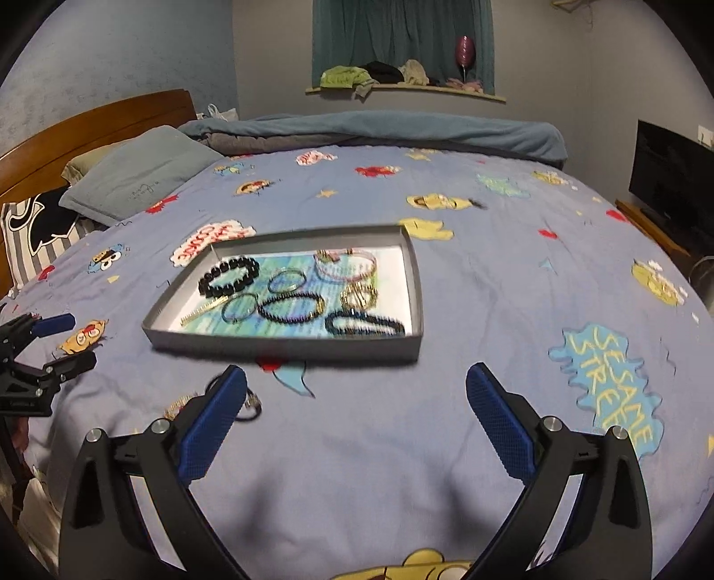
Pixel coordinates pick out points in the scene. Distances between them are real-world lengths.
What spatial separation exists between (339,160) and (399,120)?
0.389m

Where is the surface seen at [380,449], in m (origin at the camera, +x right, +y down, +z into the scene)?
(0.018, 0.105, 0.162)

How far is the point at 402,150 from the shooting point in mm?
926

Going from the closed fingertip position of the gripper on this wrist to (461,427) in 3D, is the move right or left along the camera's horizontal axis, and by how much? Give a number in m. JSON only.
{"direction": "right", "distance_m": 0.075}

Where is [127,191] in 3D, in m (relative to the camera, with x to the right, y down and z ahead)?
(-0.736, -0.329, 0.623)

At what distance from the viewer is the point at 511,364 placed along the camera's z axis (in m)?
0.203

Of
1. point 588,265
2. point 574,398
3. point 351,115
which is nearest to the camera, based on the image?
point 574,398

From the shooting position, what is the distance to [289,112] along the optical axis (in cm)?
192.4

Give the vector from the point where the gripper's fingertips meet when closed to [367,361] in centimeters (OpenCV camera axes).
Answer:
(1.0, 2.0, 9.4)

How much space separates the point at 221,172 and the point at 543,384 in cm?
101.7

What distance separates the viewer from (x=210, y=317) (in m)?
0.290

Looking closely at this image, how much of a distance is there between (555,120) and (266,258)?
2515mm

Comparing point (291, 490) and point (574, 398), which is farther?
point (574, 398)

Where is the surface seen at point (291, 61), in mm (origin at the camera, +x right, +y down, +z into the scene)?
(-513, -1901, 1616)

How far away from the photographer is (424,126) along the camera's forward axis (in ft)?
3.094

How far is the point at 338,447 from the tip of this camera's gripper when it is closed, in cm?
7.8

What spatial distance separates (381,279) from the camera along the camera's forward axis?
31.1cm

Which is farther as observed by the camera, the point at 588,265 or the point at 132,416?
the point at 588,265

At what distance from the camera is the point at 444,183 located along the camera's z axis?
0.596m

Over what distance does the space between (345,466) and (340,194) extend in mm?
528

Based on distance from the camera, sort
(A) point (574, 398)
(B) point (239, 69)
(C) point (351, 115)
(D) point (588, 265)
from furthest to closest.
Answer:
(B) point (239, 69) → (C) point (351, 115) → (D) point (588, 265) → (A) point (574, 398)

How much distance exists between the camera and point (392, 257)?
34.4 cm

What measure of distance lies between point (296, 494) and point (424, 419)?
0.337 ft

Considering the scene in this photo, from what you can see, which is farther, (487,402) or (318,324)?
(318,324)

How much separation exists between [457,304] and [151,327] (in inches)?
13.43

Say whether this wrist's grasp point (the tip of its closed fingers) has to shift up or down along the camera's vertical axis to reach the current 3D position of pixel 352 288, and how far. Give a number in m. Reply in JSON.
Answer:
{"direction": "up", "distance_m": 0.041}

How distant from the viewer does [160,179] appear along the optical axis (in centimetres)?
74.0
